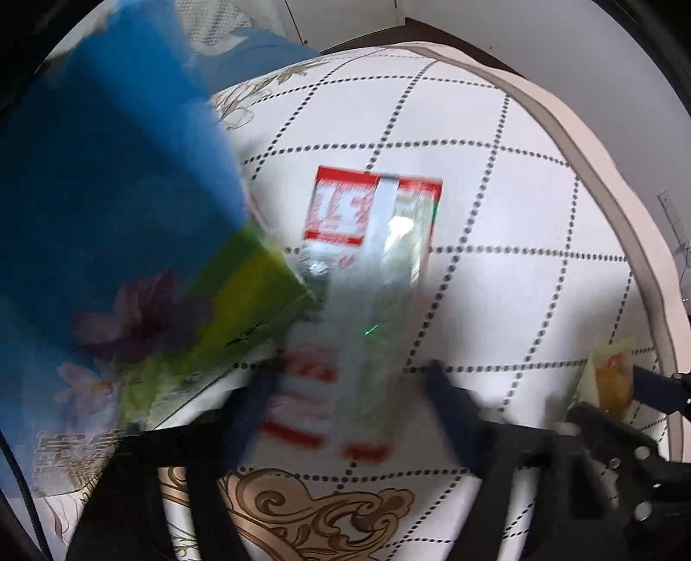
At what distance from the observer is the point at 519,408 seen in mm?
97

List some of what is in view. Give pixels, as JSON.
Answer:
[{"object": "blue milk box", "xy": [108, 216]}, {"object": "red-and-white clear packet", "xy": [367, 276]}, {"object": "gold scroll medallion", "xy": [311, 509]}, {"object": "pastry", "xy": [609, 380]}]
